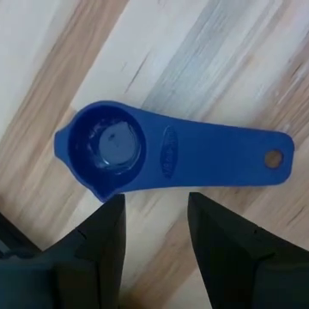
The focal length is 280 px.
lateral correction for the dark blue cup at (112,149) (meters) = left: 0.022
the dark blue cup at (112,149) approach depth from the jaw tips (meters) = 0.072
